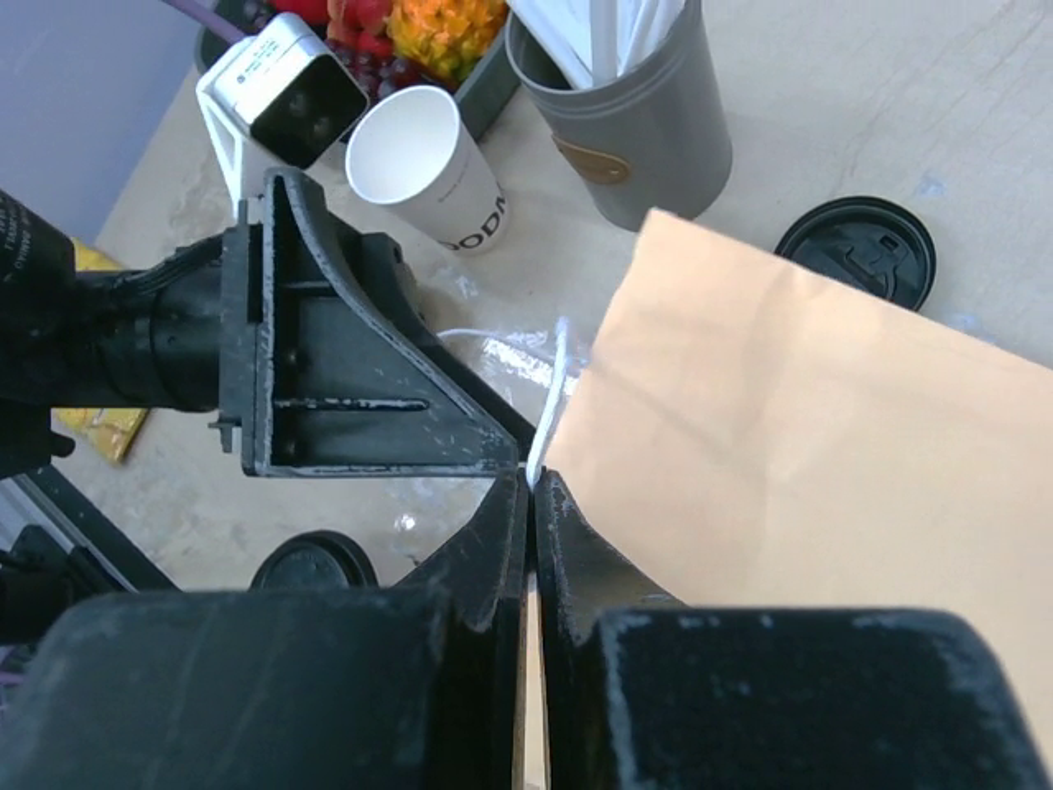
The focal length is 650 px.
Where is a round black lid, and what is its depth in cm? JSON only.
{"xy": [316, 560], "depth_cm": 37.0}
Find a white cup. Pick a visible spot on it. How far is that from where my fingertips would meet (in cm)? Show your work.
Where the fingertips would meet: pixel (533, 482), depth ≈ 14.9 cm
White cup: pixel (415, 163), depth ≈ 45.2 cm
Forward = object depth - fingertip depth = 45.2 - 14.9 = 30.3 cm
Right of the fingertips ≈ -8.5 cm
Down from the fingertips ≈ -18.7 cm
Distance = √(forward² + right² + down²) = √(30.3² + (-8.5)² + (-18.7)²) = 36.6 cm
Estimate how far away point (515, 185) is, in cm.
52.2
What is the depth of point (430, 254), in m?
0.539
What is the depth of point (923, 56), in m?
0.421
